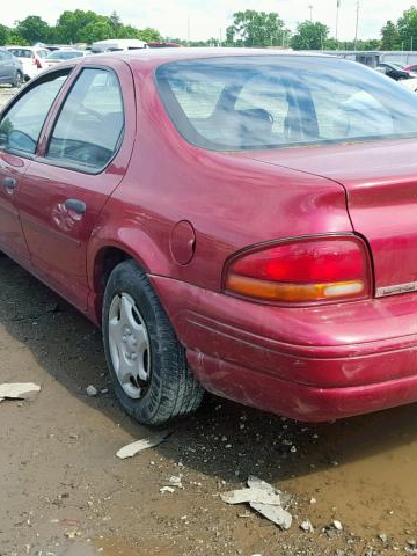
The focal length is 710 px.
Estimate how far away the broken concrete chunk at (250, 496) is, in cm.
257.6
